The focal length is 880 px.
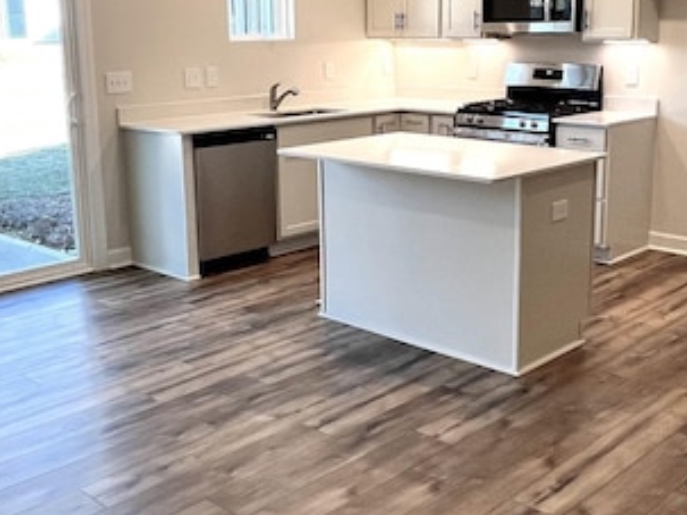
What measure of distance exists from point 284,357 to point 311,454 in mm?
945

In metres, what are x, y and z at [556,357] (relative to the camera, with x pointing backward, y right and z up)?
(-3.97, 0.96, -0.44)

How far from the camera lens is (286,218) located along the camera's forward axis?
573 centimetres

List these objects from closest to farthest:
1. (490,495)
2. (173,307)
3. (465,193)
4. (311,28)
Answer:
(490,495) < (465,193) < (173,307) < (311,28)

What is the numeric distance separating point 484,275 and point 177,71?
2834 millimetres

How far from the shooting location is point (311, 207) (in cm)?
588

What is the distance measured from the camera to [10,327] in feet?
14.9

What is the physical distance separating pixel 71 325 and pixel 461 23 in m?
3.41

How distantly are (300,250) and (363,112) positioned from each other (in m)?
1.05

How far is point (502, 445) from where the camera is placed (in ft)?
10.5

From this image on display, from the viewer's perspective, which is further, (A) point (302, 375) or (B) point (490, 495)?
(A) point (302, 375)

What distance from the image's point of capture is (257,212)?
557cm

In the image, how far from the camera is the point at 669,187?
18.4ft

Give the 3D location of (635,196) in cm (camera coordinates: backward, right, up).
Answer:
(-552, 186, 39)

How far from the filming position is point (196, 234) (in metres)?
5.27

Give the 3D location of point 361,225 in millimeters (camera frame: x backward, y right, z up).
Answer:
(-4255, 89, 159)

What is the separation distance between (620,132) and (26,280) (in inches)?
144

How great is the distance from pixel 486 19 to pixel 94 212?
2.91 m

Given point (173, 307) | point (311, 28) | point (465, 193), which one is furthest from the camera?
point (311, 28)

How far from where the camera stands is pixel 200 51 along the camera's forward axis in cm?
575

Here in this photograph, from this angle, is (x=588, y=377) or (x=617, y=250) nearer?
(x=588, y=377)

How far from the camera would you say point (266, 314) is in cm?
469

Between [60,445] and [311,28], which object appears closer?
[60,445]
